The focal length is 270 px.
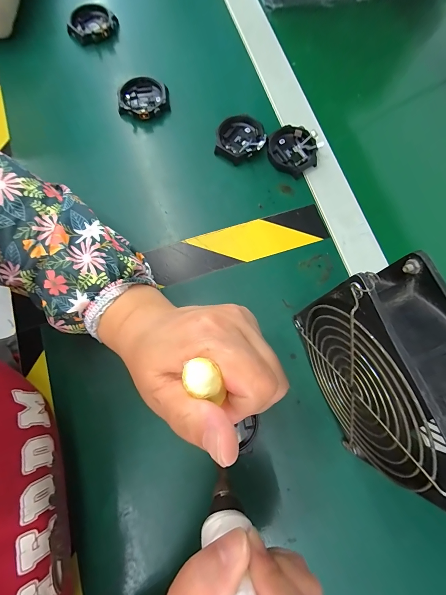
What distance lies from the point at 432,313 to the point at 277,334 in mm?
125

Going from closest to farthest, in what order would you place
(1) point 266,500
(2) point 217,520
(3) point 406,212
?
(2) point 217,520 → (1) point 266,500 → (3) point 406,212

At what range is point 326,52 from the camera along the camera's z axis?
1.419 feet

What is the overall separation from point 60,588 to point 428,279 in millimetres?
270

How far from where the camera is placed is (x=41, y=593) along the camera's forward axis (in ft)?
0.494

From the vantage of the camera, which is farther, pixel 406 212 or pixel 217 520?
pixel 406 212

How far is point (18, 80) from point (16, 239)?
0.371m

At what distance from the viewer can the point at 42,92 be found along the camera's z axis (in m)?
0.427

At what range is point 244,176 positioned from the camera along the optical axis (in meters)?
0.287

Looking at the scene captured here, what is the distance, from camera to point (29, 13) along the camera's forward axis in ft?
1.132

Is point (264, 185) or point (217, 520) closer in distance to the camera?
point (217, 520)

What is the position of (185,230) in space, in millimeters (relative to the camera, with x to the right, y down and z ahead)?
(-36, -65, 268)

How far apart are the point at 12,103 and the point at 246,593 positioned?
62.3 centimetres

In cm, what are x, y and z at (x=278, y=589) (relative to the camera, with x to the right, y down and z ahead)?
(2.3, 12.3, 11.6)

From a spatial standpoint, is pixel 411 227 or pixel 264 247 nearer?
pixel 264 247

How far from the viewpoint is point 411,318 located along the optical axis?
0.138 m

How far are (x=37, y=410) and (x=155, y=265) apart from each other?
0.472 ft

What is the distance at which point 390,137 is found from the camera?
29.78 inches

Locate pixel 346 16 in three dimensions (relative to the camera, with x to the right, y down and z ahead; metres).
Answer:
(0.175, -0.400, 0.391)

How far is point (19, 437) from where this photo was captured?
0.531 feet

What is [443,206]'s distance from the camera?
82.9 cm

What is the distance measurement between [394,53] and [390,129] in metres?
0.301

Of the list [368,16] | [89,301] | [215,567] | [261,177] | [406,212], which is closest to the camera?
[215,567]
